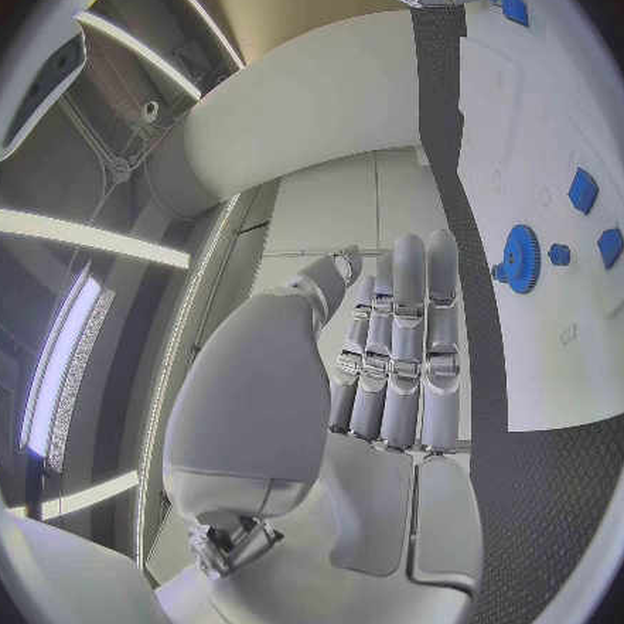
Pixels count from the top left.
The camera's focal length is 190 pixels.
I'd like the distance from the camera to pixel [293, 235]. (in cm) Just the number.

133.3

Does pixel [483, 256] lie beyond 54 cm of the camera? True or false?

False

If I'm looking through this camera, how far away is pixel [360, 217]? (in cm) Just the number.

121.3

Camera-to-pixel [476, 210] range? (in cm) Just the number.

24.1

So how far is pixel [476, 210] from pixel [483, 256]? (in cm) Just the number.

6.5

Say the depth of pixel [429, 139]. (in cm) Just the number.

42.5

